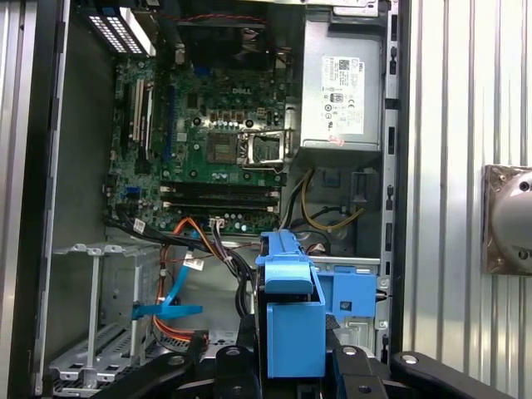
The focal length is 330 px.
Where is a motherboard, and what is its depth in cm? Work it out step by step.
Pixel: (200, 145)
Edge pixels: (112, 141), (286, 154)
Size in pixels = √((286 − 112)² + (154 − 141)²) = 174 px
Physical size ≈ 24.4 cm
Depth = focal length × physical size ÷ size in pixels = 330 × 24.4 ÷ 174 = 46.3 cm
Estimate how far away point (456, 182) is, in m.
0.485
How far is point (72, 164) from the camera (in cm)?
36.7
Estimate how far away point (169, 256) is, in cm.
40.9
